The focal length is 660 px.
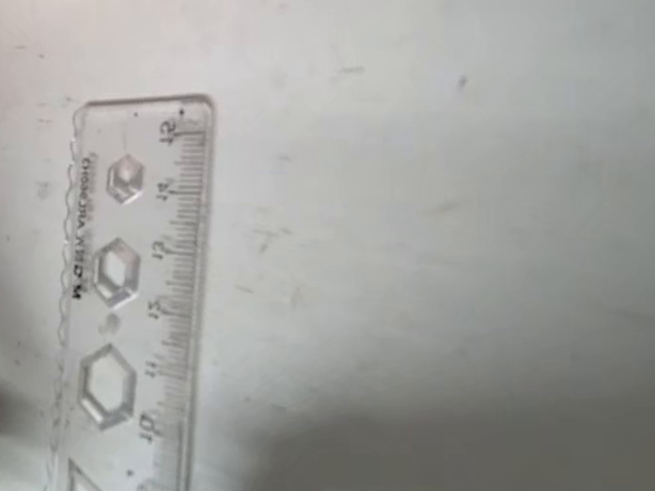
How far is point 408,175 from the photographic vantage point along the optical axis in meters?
0.10

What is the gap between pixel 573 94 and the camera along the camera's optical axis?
9.9 centimetres

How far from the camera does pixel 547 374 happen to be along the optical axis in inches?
3.92

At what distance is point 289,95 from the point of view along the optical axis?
11.0 cm

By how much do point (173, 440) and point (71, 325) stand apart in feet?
0.10

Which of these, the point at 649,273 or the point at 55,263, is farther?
the point at 55,263

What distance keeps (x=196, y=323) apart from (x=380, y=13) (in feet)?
0.18

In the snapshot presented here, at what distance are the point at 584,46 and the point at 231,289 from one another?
57mm

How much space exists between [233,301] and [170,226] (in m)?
0.02

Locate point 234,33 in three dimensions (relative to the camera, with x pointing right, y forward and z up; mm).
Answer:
(-16, 114, 34)

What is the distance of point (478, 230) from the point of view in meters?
0.10

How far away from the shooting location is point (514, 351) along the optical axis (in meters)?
0.10

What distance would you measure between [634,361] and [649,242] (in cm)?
1.3

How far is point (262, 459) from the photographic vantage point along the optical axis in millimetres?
111

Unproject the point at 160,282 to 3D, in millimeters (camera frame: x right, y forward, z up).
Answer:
(-30, 118, -6)

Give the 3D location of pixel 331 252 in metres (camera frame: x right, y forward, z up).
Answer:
(0.000, 0.108, -0.001)

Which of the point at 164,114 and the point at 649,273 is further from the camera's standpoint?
the point at 164,114

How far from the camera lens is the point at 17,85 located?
0.13 meters

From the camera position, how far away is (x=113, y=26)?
0.12m

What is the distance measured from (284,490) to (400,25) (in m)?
0.07

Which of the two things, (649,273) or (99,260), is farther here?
(99,260)
